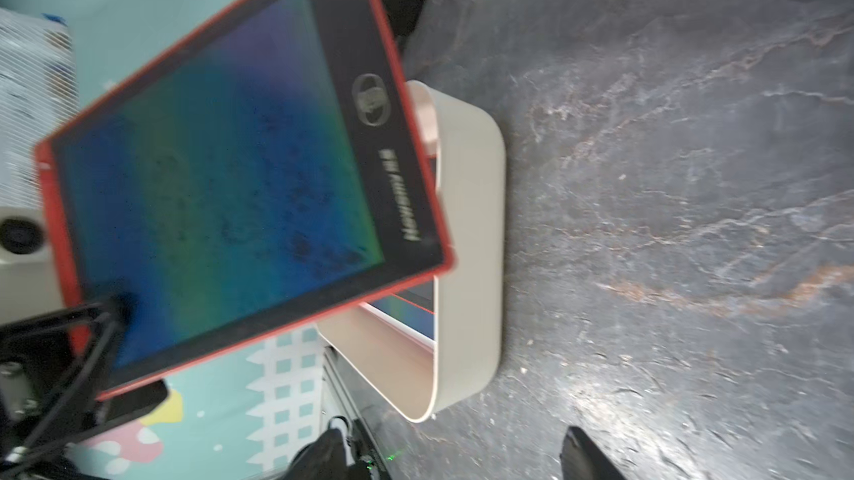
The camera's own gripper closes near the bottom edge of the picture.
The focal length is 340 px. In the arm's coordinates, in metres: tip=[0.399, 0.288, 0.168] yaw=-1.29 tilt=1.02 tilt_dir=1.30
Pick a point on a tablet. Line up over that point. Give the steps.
Tablet: at (239, 199)
Where the gripper would land: (687, 364)
Offset right in the image ≈ -0.111 m
Offset up in the image ≈ 0.078 m
Image right, in the arm's axes = (cos(yaw), sin(yaw)) = (cos(-1.29), sin(-1.29)) = (0.277, -0.961)
Image up, in the arm's axes = (-sin(yaw), cos(yaw)) = (0.961, 0.277)
Move = offset right · image right + offset up · image up = -0.111 · (0.277, -0.961) + 0.078 · (0.961, 0.277) = (0.044, 0.128) m
Goal = tip + move = (0.399, 0.288) + (0.044, 0.128) = (0.443, 0.416) m
Length of the move = √(0.044² + 0.128²) = 0.135 m
Lined up to begin with (within 0.02 m)? 0.135 ≥ 0.02, so no
